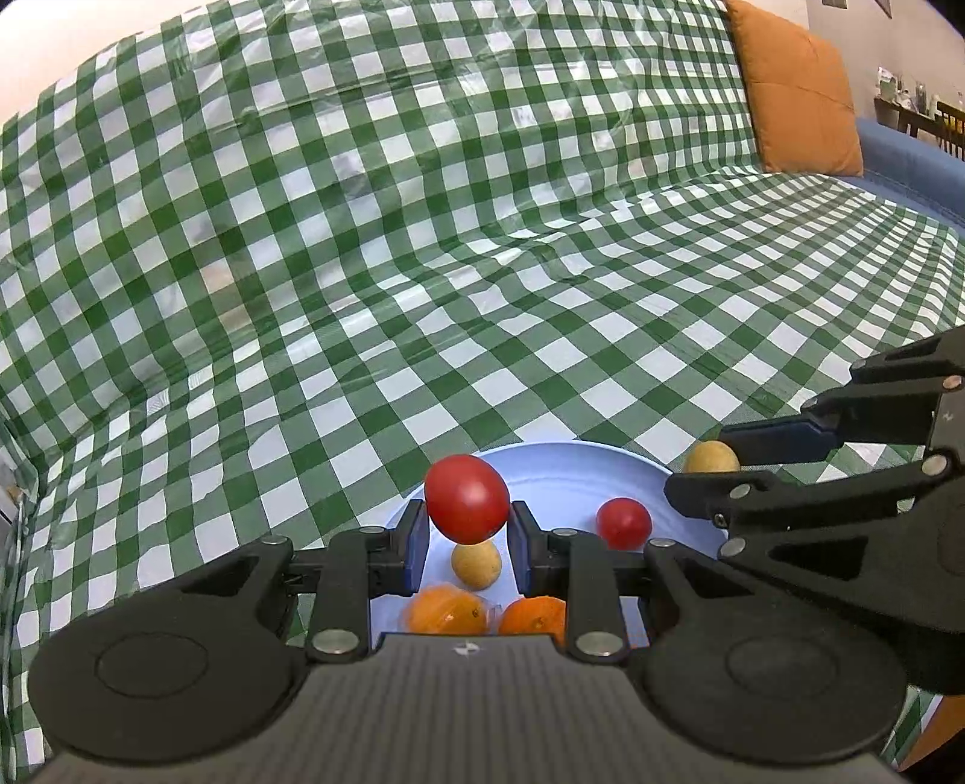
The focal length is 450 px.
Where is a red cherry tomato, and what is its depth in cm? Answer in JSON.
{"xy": [467, 499], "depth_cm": 14.6}
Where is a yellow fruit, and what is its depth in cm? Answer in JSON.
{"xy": [477, 564], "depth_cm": 22.6}
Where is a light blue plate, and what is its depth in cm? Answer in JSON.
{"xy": [564, 480], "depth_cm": 27.2}
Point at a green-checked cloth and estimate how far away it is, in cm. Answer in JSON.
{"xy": [309, 251], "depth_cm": 47.8}
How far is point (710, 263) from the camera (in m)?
0.46
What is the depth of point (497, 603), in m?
0.22
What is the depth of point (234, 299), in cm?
45.6
